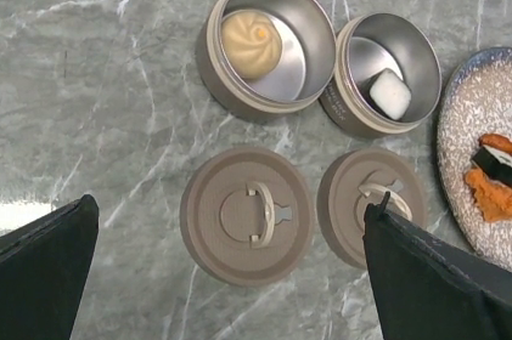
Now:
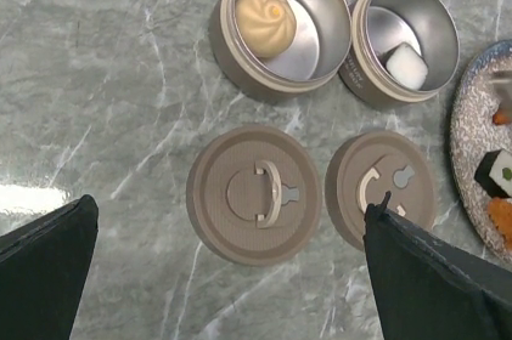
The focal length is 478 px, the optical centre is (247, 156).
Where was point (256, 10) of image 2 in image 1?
[241, 33]
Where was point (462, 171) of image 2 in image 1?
[450, 181]
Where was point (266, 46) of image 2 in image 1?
[253, 68]
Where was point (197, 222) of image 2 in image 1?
[192, 245]
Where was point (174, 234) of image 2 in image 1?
[169, 259]
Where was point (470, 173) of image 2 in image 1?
[458, 181]
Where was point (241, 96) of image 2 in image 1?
[230, 117]
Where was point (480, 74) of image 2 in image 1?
[464, 84]
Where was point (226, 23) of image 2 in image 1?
[213, 45]
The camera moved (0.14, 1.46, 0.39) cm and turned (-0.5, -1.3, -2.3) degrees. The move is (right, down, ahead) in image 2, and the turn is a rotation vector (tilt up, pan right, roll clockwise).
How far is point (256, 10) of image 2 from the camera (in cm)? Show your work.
In image 1: (241, 33)
Lens distortion: small
Without the rotation = (241, 33) rotated by (0.5, 1.3, 2.3) degrees = (257, 29)
Shift in y = 29 - 10 = 19 px
Pixels from centre = 29 - 156 = -127 px
Depth = (focal length * move down - pixels from centre * move ahead) / shift = (478 * 1.46 - (-127) * 0.39) / 19 = (697.88 - (-49.53)) / 19 = 747.41 / 19 = 39.3 cm
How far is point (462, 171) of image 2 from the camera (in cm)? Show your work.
In image 1: (450, 181)
Lens distortion: small
Without the rotation = (450, 181) rotated by (0.5, 1.3, 2.3) degrees = (462, 185)
Shift in y = 185 - 171 = 14 px
Pixels from centre = 185 - 156 = 29 px
Depth = (focal length * move down - pixels from centre * move ahead) / shift = (478 * 1.46 - 29 * 0.39) / 14 = (697.88 - 11.31) / 14 = 686.57 / 14 = 49.0 cm
